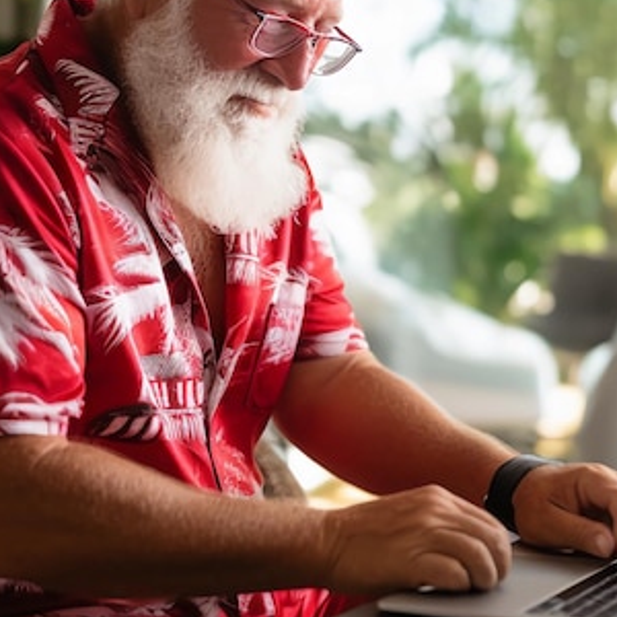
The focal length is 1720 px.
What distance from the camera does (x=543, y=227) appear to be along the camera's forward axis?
14.1 ft

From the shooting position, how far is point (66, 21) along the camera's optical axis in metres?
1.69

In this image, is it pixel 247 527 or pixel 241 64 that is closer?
pixel 247 527

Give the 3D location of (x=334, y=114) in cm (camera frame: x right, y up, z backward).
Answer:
(6, 48, -424)

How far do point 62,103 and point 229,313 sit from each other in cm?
28

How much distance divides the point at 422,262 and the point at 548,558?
115 inches

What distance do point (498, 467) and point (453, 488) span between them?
0.09m

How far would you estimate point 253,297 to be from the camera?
1774 millimetres

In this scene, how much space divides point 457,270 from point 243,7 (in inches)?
106

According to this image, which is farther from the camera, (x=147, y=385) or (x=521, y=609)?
(x=147, y=385)

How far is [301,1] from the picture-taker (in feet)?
5.57

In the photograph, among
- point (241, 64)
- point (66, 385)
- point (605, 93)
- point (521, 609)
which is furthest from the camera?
point (605, 93)

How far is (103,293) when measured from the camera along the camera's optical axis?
1529mm

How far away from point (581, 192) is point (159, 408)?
9.21 ft

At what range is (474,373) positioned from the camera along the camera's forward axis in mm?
4362

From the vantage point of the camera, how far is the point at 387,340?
4.34 meters

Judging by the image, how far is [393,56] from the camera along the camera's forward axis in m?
4.24

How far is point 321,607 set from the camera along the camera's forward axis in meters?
1.81

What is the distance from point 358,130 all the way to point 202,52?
2568mm

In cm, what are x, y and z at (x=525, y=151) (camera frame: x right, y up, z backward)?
(54, 39, -429)

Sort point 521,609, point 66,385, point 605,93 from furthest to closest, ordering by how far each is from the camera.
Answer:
1. point 605,93
2. point 66,385
3. point 521,609

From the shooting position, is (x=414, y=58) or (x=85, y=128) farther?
(x=414, y=58)

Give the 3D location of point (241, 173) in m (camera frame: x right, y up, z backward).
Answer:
(-0.07, 0.14, -1.73)
